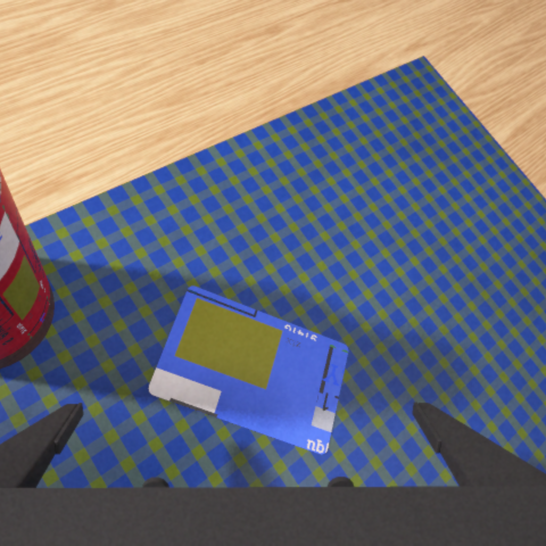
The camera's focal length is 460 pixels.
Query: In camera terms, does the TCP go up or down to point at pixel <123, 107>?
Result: Move the hand up.
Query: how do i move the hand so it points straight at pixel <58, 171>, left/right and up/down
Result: Needs 94mm left and 63mm up to point at pixel <58, 171>.
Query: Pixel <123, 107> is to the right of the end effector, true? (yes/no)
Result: no
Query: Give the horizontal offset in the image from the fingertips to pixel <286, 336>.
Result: 18mm right.
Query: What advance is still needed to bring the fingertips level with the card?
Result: That'd be 71mm.
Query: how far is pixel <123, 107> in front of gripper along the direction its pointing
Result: Pixel <123, 107>: 145mm.
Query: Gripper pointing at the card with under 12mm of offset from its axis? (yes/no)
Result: no
